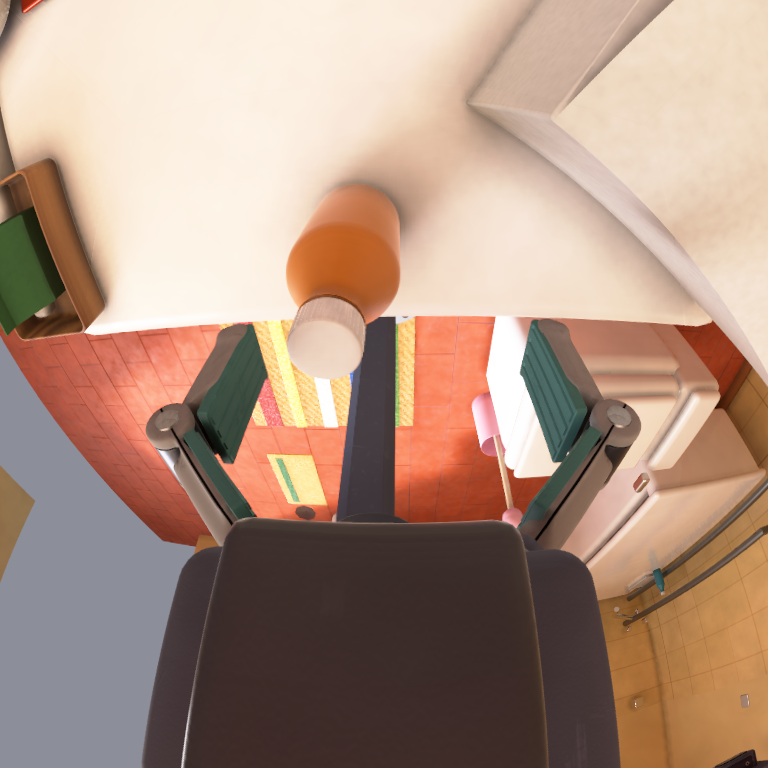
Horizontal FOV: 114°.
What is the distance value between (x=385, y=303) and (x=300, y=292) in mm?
43

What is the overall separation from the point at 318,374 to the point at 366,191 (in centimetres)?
13.6

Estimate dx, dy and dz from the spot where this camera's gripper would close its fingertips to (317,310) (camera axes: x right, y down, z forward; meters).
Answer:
(-0.028, -0.014, 0.004)

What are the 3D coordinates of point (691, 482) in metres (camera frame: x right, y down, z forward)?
(1.197, 0.383, 1.128)

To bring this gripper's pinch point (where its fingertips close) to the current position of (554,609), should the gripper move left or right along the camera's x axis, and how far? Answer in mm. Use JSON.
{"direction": "right", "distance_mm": 22}

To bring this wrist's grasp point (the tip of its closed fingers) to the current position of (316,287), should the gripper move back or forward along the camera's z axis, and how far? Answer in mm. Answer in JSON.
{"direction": "forward", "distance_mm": 25}

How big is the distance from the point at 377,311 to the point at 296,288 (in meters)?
0.041

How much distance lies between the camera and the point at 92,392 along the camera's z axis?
63.34 inches

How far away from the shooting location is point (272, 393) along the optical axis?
1550 mm

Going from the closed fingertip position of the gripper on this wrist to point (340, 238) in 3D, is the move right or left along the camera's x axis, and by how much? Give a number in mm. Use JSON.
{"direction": "left", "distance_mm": 23}

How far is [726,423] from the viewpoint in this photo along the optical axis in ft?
4.314

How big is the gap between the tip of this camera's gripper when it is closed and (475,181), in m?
0.167

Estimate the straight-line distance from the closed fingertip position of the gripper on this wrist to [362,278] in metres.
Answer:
0.046

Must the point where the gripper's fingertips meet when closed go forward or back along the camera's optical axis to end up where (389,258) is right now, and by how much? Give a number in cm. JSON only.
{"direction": "forward", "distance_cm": 4.1}

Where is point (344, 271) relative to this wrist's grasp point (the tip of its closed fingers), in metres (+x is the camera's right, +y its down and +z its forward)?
(-0.020, -0.035, 0.026)

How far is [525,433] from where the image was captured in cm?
98.0

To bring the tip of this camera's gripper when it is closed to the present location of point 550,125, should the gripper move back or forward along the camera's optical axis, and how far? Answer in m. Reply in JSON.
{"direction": "back", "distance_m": 0.043}

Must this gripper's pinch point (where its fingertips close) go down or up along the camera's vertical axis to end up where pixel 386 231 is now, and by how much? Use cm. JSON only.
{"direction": "up", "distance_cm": 6.5}

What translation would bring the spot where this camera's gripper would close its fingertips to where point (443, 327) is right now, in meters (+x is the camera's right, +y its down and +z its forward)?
(0.206, -0.184, 1.192)

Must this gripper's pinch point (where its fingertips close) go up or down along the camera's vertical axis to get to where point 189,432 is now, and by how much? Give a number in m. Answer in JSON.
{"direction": "down", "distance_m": 0.026}
